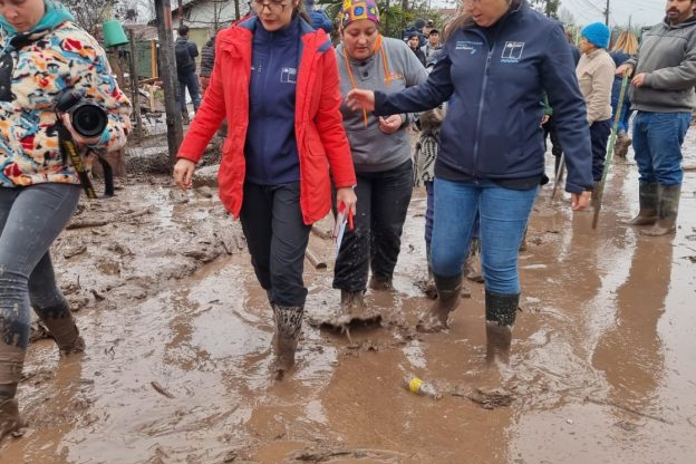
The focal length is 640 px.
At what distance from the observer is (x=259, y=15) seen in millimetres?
2913

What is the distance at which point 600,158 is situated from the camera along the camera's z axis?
7280 mm

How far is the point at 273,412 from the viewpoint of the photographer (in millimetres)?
2948

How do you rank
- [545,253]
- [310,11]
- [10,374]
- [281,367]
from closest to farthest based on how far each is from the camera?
[10,374], [281,367], [310,11], [545,253]

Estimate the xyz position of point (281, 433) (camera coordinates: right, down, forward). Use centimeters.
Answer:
(-29, 87, 276)

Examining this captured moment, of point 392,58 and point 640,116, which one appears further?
point 640,116

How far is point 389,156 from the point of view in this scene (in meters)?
3.88

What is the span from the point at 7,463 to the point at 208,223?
12.5 feet

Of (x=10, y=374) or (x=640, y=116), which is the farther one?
(x=640, y=116)

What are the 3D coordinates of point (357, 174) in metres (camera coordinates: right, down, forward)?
(0.05, -0.35, 3.91)

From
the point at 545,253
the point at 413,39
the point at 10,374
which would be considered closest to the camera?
the point at 10,374

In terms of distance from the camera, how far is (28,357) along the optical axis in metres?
3.52

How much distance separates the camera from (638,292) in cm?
469

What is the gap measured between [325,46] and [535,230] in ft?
13.1

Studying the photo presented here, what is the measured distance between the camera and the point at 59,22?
271 centimetres

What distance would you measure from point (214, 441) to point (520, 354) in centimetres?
177

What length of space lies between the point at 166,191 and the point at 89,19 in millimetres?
7952

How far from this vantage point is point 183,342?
3754 mm

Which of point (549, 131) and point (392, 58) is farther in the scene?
point (549, 131)

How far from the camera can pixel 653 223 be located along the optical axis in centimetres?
637

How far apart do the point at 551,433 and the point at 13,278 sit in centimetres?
237

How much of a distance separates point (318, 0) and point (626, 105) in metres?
5.42

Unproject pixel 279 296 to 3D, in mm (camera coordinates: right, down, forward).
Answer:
(-347, 323, 3225)
